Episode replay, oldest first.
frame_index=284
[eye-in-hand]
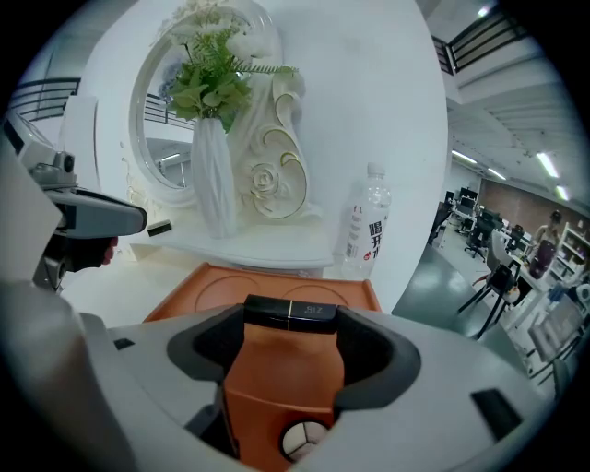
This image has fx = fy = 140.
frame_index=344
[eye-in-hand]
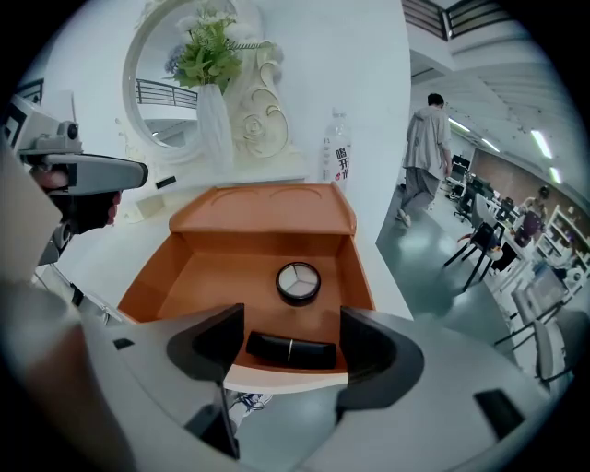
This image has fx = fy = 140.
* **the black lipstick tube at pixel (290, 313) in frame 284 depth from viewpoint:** 0.106 metres
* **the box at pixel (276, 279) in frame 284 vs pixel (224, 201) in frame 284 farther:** Pixel (224, 201) in frame 284
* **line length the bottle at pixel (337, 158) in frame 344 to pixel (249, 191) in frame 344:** 0.199 metres
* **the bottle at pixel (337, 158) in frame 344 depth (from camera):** 0.270 metres
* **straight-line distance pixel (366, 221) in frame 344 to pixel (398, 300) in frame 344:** 0.389 metres
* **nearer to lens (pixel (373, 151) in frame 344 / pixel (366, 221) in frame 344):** Pixel (373, 151) in frame 344
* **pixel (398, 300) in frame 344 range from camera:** 0.147 metres
